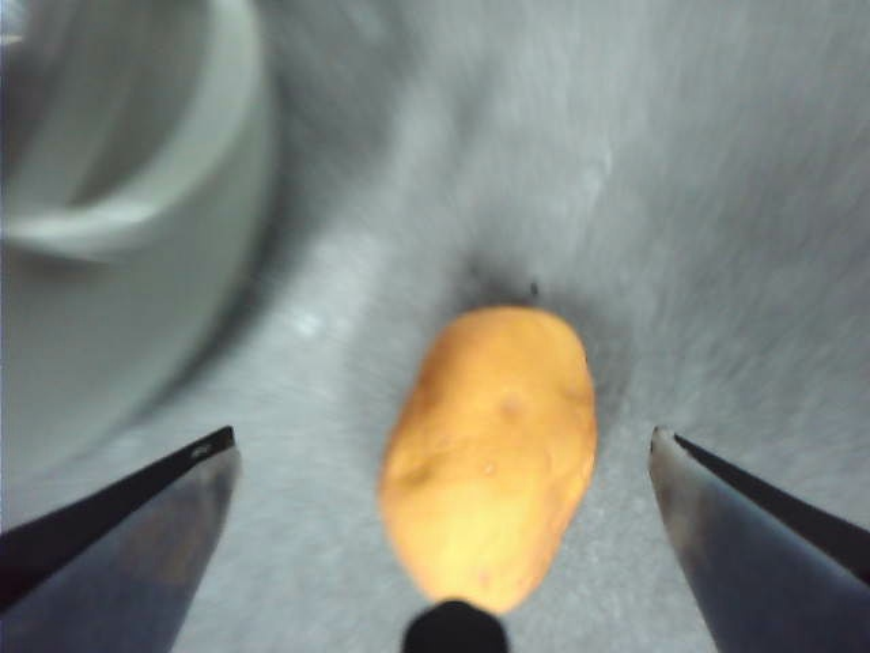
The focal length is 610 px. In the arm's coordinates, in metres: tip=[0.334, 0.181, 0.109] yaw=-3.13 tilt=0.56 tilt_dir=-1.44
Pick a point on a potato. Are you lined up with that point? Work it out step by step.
Potato: at (491, 448)
Spot straight below the gripper: (455, 442)
Error right in the picture ~ 0.010 m
Error up in the picture ~ -0.002 m
Picture right, in the arm's axes = (cos(yaw), sin(yaw)) = (cos(-3.13), sin(-3.13)) = (-1.000, -0.012)
Picture up, in the arm's axes = (-sin(yaw), cos(yaw)) = (0.012, -1.000)
Move = error right * picture right + error up * picture up = 0.010 * (-1.000, -0.012) + (-0.002) * (0.012, -1.000) = (-0.010, 0.002) m
New position = tip + move = (0.334, 0.181) + (-0.010, 0.002) = (0.324, 0.183) m
Distance to move = sqrt((-0.010)**2 + 0.002**2) = 0.010 m
Lined up (within 0.02 m)? 0.010 < 0.02, so yes
